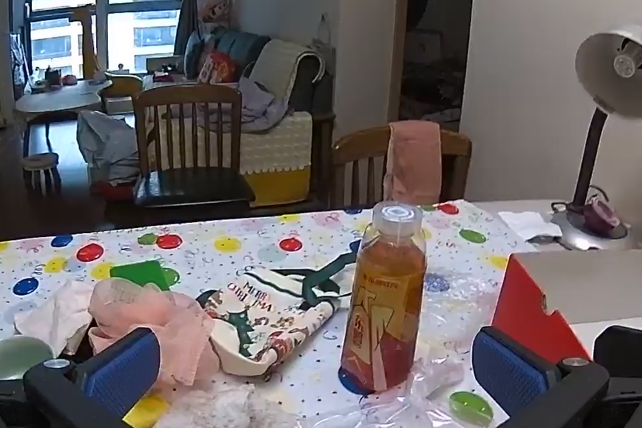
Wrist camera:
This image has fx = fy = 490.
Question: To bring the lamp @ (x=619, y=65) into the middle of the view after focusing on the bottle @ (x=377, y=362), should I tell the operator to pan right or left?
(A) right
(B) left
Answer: A

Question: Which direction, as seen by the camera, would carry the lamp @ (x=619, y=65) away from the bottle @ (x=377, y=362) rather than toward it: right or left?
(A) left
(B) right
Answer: B

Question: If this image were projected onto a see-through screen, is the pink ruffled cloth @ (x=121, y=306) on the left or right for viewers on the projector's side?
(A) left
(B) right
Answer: A

